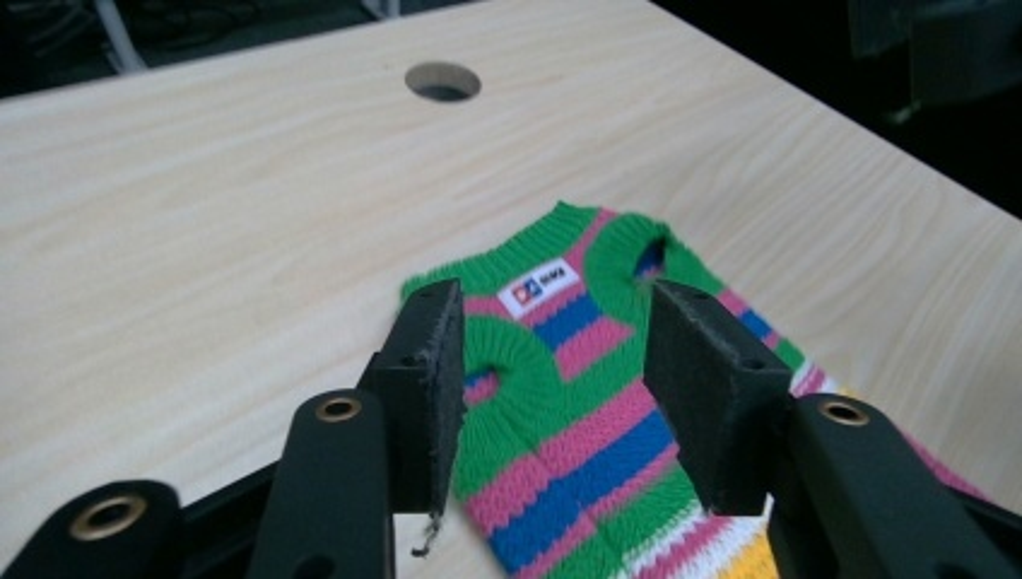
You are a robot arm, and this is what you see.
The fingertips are 10 cm off the table.
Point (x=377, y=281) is 0 cm above the table.
